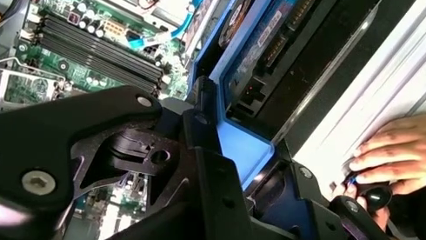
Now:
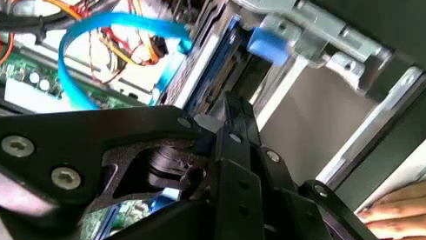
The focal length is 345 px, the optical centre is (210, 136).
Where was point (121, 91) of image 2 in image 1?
[153, 24]
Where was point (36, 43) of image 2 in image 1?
out of view
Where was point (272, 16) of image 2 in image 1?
out of view
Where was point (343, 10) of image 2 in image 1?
out of view
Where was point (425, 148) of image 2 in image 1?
[415, 83]
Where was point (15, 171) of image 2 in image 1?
on the gripper
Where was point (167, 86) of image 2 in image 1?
[200, 2]
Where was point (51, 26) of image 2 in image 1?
out of view
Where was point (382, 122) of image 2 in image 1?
out of view
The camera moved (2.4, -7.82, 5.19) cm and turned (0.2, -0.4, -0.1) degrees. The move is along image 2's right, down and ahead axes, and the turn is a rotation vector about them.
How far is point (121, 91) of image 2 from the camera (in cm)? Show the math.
In image 1: (153, 24)
Lens distortion: small
Without the rotation = (153, 24) rotated by (-0.2, 0.4, 0.1) degrees = (156, 25)
Disparity in y = 25 - 91 = -66 px
Pixels from centre = 25 - 136 = -111 px
Depth = (focal length * move down - pixels from centre * move ahead) / disparity = (345 * (-7.82) - (-111) * 5.19) / (-66) = (-2697.9 - (-576.09)) / (-66) = -2121.81 / (-66) = 32.1 cm
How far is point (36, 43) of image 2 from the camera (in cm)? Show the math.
In image 1: out of view, so can't triangulate
Depth by eye ≈ 29.0 cm
